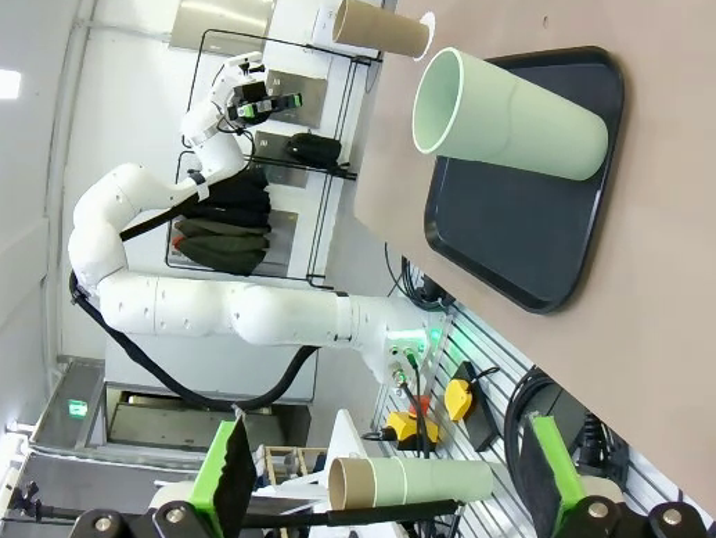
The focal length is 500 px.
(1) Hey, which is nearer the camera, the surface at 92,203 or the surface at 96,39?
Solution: the surface at 92,203
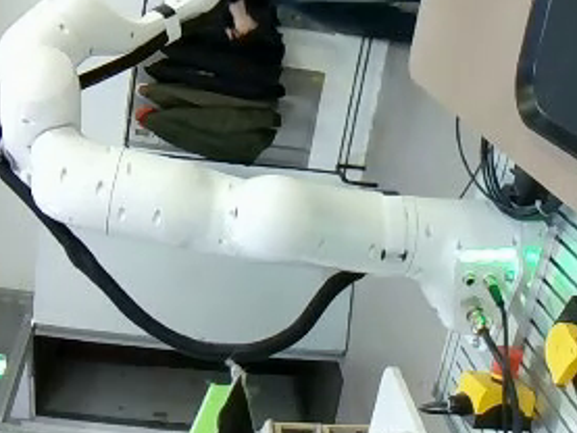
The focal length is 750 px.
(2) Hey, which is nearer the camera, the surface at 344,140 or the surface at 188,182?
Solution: the surface at 188,182
